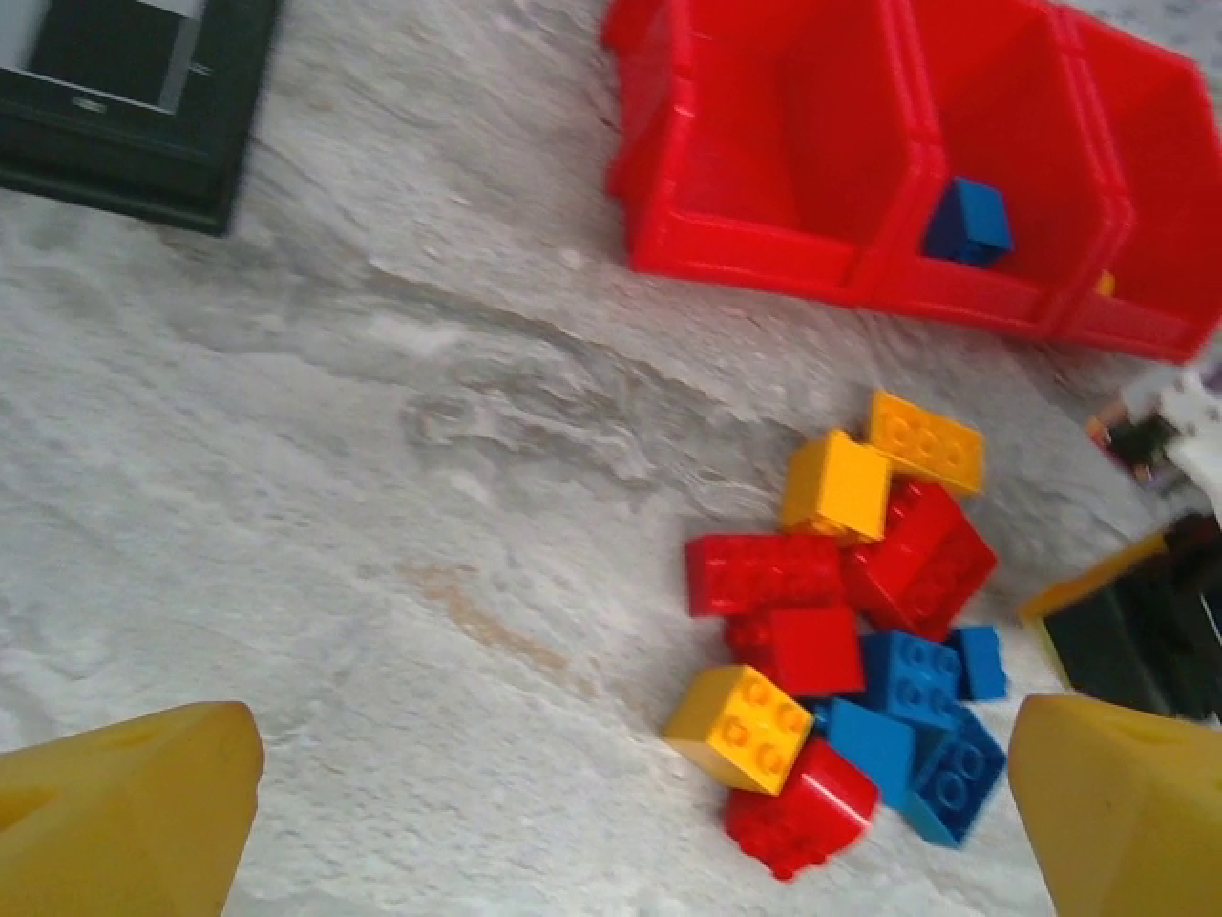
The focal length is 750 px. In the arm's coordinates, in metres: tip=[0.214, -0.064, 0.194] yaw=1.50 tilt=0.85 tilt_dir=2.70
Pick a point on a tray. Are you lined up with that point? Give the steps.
Tray: at (747, 239)
Spot straight below the gripper: (425, 725)
Error right in the picture ≈ 0.112 m
Error up in the picture ≈ 0.194 m
Picture right, in the arm's axes = (cos(yaw), sin(yaw)) = (cos(1.50), sin(1.50)) = (0.071, 0.997)
Picture up, in the arm's axes = (-sin(yaw), cos(yaw)) = (-0.997, 0.071)
Move = error right · picture right + error up · picture up = 0.112 · (0.071, 0.997) + 0.194 · (-0.997, 0.071) = (-0.185, 0.125) m
New position = tip + move = (0.214, -0.064) + (-0.185, 0.125) = (0.029, 0.061) m
Length of the move = √((-0.185)² + 0.125²) = 0.223 m
Lined up (within 0.02 m)? 0.223 ≥ 0.02, so no
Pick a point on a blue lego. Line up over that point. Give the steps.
Blue lego: at (970, 222)
Spot straight below the gripper: (425, 725)
Error right in the picture ≈ 0.254 m
Error up in the picture ≈ 0.249 m
Picture right, in the arm's axes = (cos(yaw), sin(yaw)) = (cos(1.50), sin(1.50)) = (0.071, 0.997)
Picture up, in the arm's axes = (-sin(yaw), cos(yaw)) = (-0.997, 0.071)
Move = error right · picture right + error up · picture up = 0.254 · (0.071, 0.997) + 0.249 · (-0.997, 0.071) = (-0.230, 0.271) m
New position = tip + move = (0.214, -0.064) + (-0.230, 0.271) = (-0.016, 0.207) m
Length of the move = √((-0.230)² + 0.271²) = 0.355 m
Lined up to begin with (within 0.02 m)? 0.355 ≥ 0.02, so no
